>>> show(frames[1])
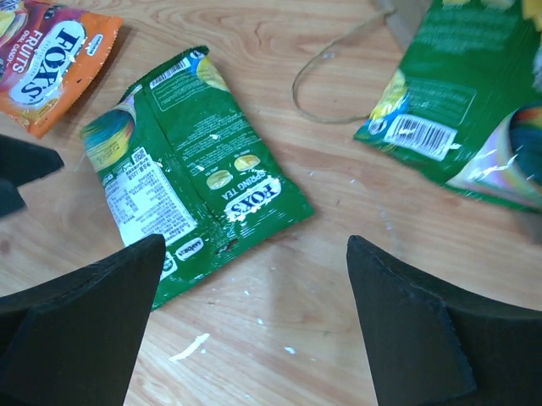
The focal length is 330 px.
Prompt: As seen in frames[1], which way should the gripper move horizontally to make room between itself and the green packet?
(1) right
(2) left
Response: 1

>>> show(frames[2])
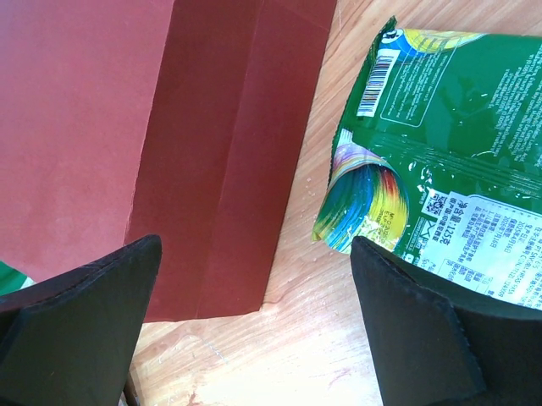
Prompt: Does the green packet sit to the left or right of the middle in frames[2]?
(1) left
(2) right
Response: 2

